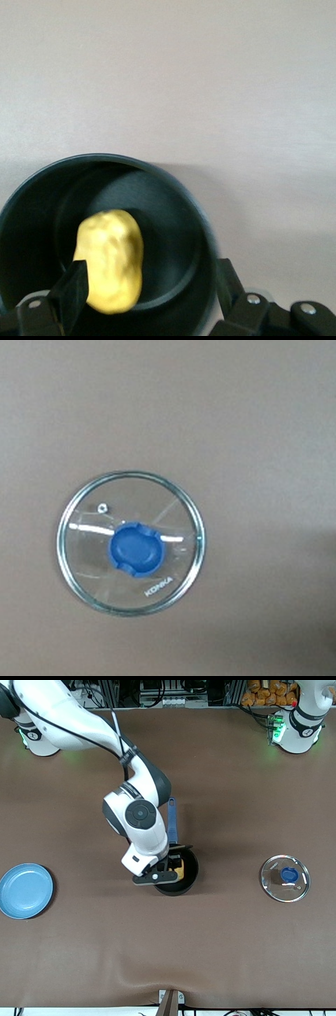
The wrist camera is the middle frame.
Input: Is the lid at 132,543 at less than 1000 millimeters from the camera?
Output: yep
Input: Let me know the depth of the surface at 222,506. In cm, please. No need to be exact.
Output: 64 centimeters
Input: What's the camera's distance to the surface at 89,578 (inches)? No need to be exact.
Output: 24 inches
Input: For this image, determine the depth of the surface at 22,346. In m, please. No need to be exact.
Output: 0.59 meters
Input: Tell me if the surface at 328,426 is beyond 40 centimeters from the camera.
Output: yep
